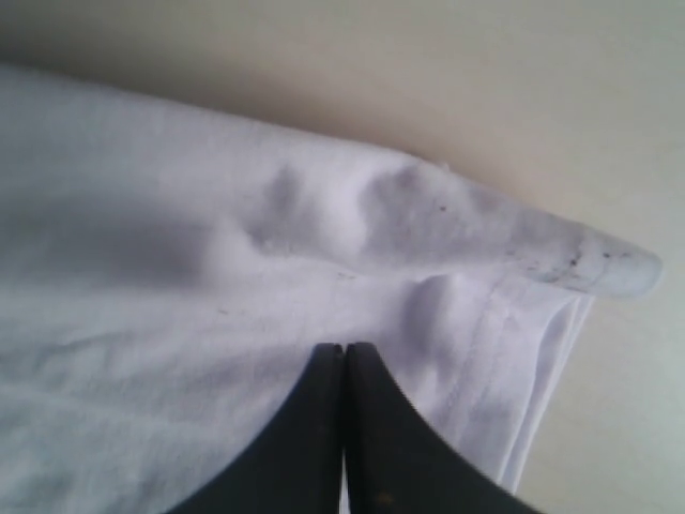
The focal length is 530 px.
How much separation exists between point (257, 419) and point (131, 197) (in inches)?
3.06

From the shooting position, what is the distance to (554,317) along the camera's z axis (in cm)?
16.1

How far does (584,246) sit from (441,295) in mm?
42

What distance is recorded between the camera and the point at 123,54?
0.462 feet

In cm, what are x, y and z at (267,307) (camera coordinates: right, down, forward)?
(-2.2, 2.1, 16.0)

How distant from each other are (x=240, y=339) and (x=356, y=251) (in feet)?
0.151

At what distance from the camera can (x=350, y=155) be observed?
0.481ft

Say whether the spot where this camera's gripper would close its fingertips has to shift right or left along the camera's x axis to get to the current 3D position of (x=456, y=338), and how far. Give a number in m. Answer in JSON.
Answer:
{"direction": "right", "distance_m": 0.034}

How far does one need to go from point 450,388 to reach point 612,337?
0.052 meters

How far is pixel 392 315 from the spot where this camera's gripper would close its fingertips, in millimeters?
45

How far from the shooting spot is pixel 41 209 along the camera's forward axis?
14.9 centimetres

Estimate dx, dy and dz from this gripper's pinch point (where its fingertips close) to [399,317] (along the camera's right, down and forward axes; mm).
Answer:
(17, -9, 42)

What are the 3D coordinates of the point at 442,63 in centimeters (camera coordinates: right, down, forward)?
(2.7, -4.7, 14.2)

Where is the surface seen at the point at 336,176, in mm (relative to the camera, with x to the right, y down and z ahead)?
(-1, -17, 148)

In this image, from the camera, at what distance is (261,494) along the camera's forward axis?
2.52 inches

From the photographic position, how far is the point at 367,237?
15.1 centimetres

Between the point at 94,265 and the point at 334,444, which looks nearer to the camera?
the point at 334,444

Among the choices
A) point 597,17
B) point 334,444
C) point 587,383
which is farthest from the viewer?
point 587,383

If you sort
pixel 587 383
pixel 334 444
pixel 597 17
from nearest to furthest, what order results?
pixel 334 444
pixel 597 17
pixel 587 383

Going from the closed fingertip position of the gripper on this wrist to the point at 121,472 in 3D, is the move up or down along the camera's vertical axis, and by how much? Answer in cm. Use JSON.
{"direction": "down", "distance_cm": 4.2}

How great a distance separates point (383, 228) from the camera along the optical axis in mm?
151

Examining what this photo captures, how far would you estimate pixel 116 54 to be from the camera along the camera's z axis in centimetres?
14.1

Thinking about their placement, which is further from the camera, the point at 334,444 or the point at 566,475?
the point at 566,475

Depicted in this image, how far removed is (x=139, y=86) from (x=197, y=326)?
0.232ft

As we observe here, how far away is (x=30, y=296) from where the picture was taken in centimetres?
15.3

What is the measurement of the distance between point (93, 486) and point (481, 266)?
14.3 centimetres

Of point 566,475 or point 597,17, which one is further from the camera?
point 566,475
